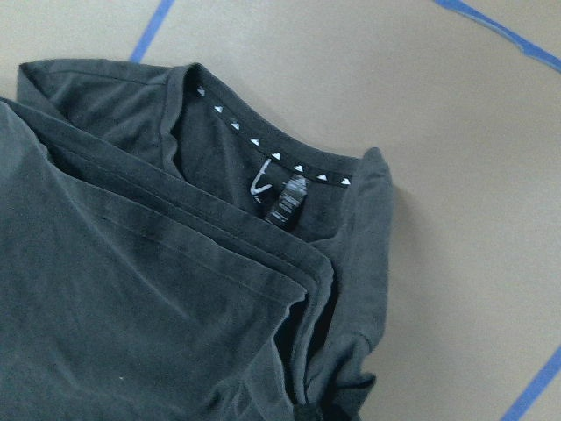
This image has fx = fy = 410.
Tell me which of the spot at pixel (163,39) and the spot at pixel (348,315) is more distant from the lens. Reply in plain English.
Between the spot at pixel (163,39) and the spot at pixel (348,315), the greater distance from the camera belongs to the spot at pixel (163,39).
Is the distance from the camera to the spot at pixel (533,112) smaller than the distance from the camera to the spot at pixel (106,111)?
yes
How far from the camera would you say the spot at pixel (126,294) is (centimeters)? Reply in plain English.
The range from the camera to the spot at pixel (126,294) is 31.6 cm.
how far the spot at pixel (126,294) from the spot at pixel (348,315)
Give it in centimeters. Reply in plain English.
The real-world distance between the spot at pixel (126,294) and the spot at pixel (348,315) is approximately 19.4 cm.
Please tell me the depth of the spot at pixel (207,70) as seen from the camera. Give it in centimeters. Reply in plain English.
From the viewpoint of this photo, the spot at pixel (207,70) is 32.1 cm away.
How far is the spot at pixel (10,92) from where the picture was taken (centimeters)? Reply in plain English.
From the viewpoint of this photo, the spot at pixel (10,92) is 35.2 cm away.
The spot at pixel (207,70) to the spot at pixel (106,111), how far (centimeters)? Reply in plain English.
The spot at pixel (207,70) and the spot at pixel (106,111) sit about 9.2 cm from each other.
